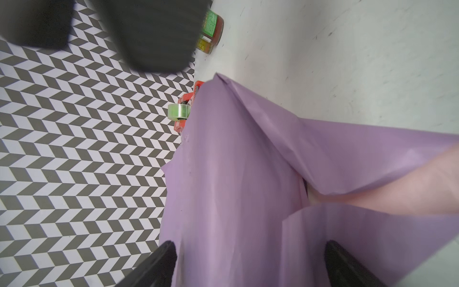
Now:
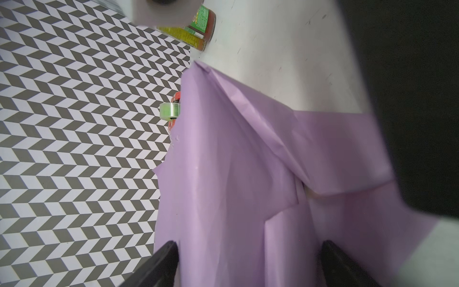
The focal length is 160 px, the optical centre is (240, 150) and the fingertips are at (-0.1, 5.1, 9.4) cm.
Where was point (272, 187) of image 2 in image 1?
[280, 188]
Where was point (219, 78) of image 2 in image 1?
[237, 89]
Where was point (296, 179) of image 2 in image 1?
[300, 180]
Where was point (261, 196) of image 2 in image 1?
[270, 196]
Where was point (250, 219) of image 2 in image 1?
[260, 216]
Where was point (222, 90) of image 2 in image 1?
[240, 99]
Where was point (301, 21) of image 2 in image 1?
[308, 35]
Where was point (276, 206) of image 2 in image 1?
[283, 206]
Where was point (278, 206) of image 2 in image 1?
[284, 206]
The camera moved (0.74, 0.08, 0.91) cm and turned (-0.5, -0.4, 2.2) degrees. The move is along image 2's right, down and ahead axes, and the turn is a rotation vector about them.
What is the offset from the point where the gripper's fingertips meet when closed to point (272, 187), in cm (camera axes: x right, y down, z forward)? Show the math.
Match in image 1: (280, 188)
Lens distortion: small, but non-square pixels can throw off triangulation
Depth ≈ 8.5 cm
Right of the camera ≈ 1.7 cm
Down from the camera ≈ 1.8 cm
From the fingertips = (right, down, depth) - fingertips = (1.7, 1.8, 8.5) - (-0.1, 5.1, 9.4) = (1.8, -3.3, -0.9) cm
Between the fingers? no
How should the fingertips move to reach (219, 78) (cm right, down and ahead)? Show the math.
Match in image 1: (237, 89)
Lens distortion: small
With the camera's turn undone = (237, 89) rotated by (0.5, 0.4, -2.2) degrees = (236, 88)
Disparity in x = 236 - 219 = 17 px
Pixels from centre = 236 - 240 = -4 px
Depth = (focal length × move right - pixels from centre × move ahead) / disparity = (160 × 0.74 - (-4) × 0.91) / 17 = (118.4 - (-3.64)) / 17 = 122.04 / 17 = 7.2 cm
Right of the camera ≈ -1.0 cm
Down from the camera ≈ -3.0 cm
From the fingertips = (right, down, depth) - fingertips = (-1.0, -3.0, 7.2) - (-0.1, 5.1, 9.4) = (-0.9, -8.1, -2.2) cm
Between the fingers? no
